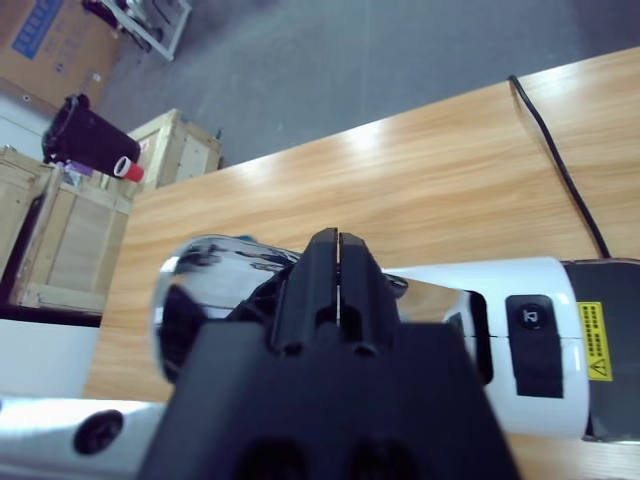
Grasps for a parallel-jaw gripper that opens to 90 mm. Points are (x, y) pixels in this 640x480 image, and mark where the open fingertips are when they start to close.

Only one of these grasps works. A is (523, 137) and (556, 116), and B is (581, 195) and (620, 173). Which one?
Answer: A

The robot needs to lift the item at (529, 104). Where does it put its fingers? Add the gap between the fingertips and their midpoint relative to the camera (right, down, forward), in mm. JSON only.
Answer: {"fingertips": [[529, 135], [554, 125]], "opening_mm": 28, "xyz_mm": [273, -159, 377]}

